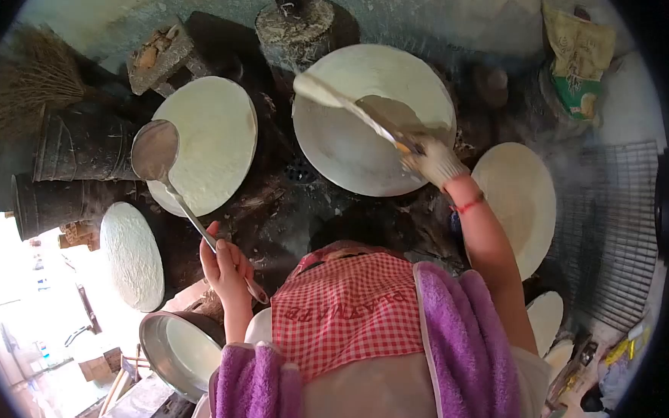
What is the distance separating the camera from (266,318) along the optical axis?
0.836 feet

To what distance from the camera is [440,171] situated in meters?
0.345

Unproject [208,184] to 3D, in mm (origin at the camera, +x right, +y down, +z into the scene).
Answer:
(-302, -59, 501)

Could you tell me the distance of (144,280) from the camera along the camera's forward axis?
519 mm

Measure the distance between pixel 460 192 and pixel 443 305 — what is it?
0.195 metres

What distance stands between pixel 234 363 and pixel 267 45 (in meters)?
0.828

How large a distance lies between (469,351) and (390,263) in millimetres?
201

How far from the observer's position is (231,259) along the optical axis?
1.095 ft

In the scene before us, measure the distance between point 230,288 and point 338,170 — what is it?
318 mm

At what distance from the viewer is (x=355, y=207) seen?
134.4cm

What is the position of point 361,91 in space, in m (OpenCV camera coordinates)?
(0.063, -0.258, 0.469)

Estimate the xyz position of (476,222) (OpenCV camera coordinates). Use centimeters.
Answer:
(22.8, 2.2, 32.3)

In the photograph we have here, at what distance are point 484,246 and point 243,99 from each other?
23.07 inches

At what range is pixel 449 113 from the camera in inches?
18.61

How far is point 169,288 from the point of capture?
1.887 ft

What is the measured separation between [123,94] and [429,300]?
197.1cm

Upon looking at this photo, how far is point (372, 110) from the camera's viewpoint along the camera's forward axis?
0.461 metres

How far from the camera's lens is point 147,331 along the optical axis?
698 mm
